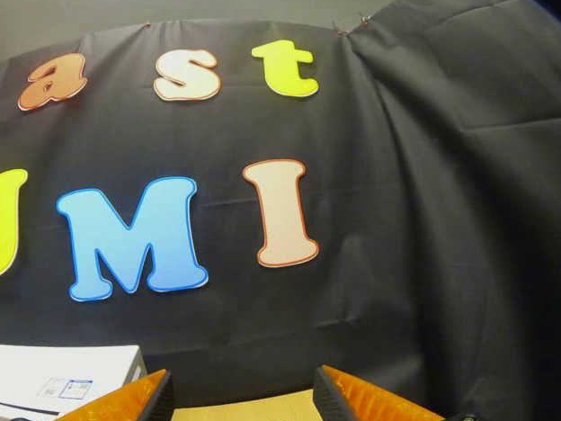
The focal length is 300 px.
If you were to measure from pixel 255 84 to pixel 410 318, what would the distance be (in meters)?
0.89

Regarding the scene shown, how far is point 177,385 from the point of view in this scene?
0.54 metres

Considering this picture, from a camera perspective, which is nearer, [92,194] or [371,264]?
[92,194]

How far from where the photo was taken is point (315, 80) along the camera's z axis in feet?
2.80

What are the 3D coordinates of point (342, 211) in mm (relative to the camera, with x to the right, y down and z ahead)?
(176, 1, 799)

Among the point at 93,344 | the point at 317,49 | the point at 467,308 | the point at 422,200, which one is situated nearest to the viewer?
the point at 93,344

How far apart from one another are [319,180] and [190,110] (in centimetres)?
41.4

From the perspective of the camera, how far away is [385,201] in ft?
2.60

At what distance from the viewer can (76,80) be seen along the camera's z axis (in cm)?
58.7

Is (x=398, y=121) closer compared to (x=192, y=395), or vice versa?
(x=192, y=395)

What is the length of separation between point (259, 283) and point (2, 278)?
0.68 meters

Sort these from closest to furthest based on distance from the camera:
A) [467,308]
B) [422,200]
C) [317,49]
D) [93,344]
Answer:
[93,344] < [467,308] < [422,200] < [317,49]

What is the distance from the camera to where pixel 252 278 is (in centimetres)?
68.8

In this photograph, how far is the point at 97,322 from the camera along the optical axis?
53.0 centimetres

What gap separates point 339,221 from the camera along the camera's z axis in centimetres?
79.1

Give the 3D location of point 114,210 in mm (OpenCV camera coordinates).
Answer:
(-386, -10, 597)

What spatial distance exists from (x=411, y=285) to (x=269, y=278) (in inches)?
16.38

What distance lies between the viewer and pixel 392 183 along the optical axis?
31.63 inches

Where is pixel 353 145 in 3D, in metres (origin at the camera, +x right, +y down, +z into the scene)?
(0.223, -0.226, 0.832)

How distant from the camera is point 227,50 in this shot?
0.79 metres

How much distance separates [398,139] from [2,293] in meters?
1.21

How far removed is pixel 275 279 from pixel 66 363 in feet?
1.75

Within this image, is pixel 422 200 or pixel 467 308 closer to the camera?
pixel 467 308
